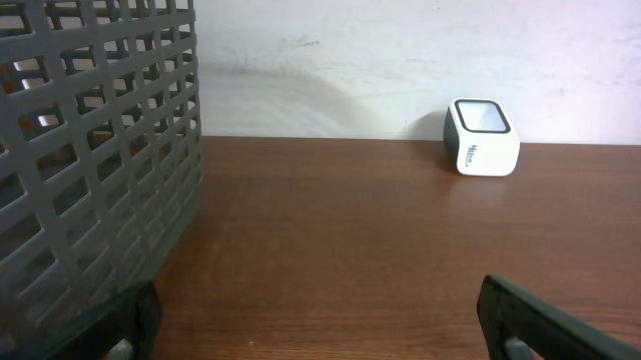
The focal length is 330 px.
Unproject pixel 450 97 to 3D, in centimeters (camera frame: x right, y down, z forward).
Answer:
(23.4, -15.2, 59.1)

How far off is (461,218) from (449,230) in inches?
1.32

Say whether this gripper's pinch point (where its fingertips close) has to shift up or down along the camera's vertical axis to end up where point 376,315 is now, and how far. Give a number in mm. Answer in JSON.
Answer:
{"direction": "down", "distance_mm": 87}

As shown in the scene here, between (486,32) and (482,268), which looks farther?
(486,32)

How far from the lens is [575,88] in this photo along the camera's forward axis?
0.576 meters

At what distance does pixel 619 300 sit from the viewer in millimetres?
307

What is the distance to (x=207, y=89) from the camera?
0.599 meters

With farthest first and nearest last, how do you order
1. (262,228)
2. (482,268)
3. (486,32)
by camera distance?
(486,32) → (262,228) → (482,268)

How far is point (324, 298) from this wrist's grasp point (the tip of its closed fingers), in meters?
0.224

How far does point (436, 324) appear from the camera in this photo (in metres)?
0.283

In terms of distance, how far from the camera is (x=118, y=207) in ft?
0.774

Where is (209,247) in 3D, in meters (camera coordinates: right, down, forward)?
(-0.125, 0.074, 0.362)

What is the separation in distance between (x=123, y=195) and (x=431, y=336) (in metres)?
0.270

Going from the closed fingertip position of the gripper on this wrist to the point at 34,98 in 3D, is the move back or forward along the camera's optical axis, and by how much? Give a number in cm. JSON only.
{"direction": "forward", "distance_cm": 6.1}

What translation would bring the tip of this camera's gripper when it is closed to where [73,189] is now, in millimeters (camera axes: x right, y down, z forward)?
(-150, -28, 101)

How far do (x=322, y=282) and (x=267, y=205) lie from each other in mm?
149

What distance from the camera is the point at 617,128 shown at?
0.612 metres

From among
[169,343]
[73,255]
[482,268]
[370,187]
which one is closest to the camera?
[73,255]

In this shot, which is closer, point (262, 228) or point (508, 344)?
point (508, 344)

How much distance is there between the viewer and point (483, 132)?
49.4 cm

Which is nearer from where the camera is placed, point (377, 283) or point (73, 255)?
point (73, 255)

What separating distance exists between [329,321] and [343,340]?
0.021m

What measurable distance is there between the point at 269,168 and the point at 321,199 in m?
0.118

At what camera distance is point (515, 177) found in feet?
1.678

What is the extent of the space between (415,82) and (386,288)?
15.69 inches

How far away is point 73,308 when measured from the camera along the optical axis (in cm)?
20.5

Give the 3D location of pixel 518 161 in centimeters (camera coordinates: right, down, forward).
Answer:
(33.9, -3.4, 55.7)
